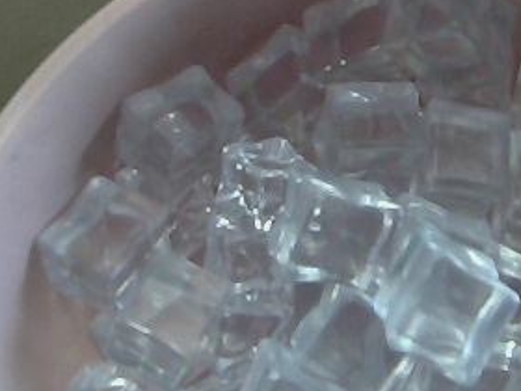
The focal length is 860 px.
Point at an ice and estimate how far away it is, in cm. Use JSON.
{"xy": [105, 233], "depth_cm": 20.8}
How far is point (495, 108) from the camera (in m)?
0.207
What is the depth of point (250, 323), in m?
0.203
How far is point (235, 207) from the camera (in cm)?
20.9
